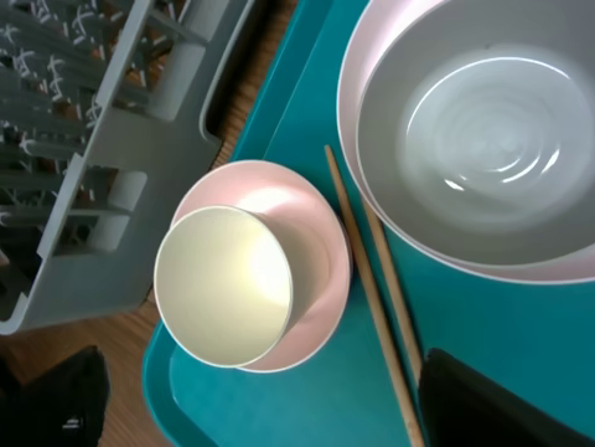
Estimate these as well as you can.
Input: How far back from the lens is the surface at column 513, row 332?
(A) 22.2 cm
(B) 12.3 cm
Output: A
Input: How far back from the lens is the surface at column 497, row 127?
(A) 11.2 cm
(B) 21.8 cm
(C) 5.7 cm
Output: B
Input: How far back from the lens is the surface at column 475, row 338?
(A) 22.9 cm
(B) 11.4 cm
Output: A
